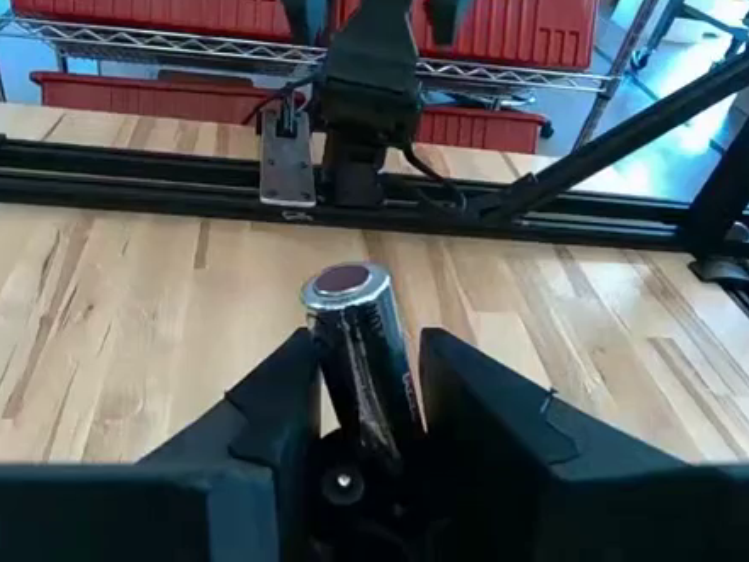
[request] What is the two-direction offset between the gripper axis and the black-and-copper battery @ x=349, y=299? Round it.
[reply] left by 1cm, up by 2cm
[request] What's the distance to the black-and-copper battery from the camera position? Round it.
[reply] 9cm
